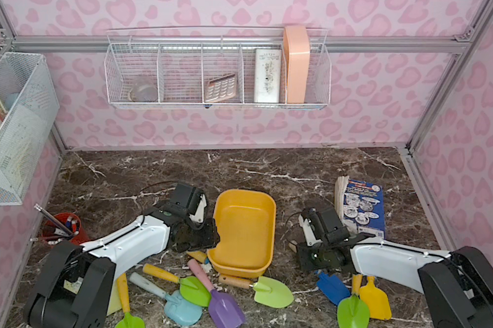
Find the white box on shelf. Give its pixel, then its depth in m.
(268, 62), 0.935 m
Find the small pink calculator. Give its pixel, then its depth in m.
(224, 87), 0.963 m
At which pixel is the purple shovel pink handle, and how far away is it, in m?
(227, 314), 0.868 m
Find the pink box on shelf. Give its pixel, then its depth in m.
(296, 42), 0.833 m
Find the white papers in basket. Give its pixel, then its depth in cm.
(20, 131), 87.4 cm
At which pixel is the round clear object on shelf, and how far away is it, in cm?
(141, 92), 94.8 cm
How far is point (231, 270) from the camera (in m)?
0.895
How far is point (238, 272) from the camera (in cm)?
90.6
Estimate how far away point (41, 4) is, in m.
0.906
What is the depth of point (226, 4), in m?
0.922
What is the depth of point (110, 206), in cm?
109.4
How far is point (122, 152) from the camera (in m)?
1.226
